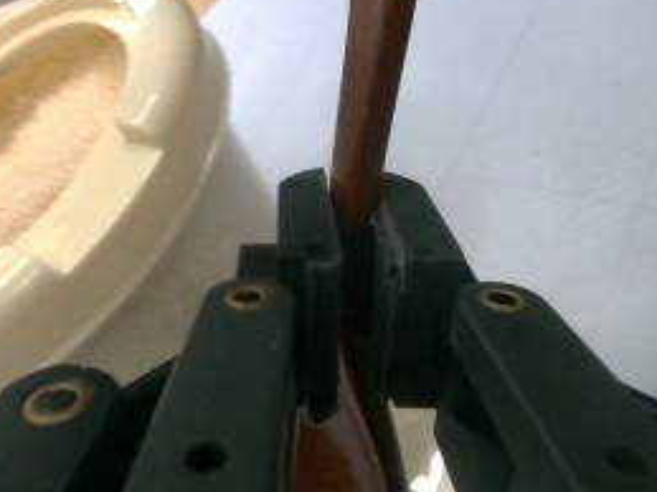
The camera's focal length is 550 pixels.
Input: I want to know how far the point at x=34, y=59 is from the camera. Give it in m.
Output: about 0.234 m
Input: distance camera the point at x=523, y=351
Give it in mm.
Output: about 70 mm
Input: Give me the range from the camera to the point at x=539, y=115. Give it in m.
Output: about 0.306 m
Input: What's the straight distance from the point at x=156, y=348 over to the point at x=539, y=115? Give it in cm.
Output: about 23.9 cm
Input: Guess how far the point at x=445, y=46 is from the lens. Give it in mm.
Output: about 369 mm
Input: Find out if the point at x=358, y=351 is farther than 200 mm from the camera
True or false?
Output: false
